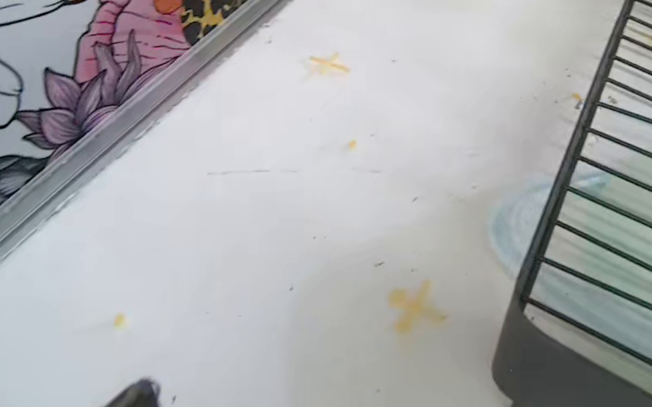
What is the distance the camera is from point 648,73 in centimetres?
26.7

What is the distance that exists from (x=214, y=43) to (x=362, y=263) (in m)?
0.184

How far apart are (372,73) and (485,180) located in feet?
0.280

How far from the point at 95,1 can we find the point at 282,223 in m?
0.145

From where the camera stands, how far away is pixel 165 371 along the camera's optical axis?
235 mm

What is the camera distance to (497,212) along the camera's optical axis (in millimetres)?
250

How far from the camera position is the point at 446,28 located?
1.041ft

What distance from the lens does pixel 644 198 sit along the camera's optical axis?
24.3cm

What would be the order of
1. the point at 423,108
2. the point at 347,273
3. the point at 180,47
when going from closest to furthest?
the point at 347,273 < the point at 423,108 < the point at 180,47

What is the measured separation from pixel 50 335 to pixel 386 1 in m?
0.222

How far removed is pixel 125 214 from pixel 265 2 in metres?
0.173

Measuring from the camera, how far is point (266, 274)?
0.249 m

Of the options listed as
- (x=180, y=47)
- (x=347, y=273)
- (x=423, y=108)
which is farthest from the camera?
(x=180, y=47)

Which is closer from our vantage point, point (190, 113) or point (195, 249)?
point (195, 249)

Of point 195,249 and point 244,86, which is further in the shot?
point 244,86

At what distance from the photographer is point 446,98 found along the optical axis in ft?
0.945

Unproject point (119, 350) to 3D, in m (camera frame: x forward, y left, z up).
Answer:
(0.241, 0.071, -0.047)

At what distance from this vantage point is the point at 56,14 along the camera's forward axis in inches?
11.34

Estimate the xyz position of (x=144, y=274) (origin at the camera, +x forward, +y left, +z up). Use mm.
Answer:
(255, 68, -23)

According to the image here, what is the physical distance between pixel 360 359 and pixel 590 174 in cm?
13.2

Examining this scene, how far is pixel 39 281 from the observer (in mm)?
255

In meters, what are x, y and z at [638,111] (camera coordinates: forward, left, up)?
(0.270, -0.163, 0.044)
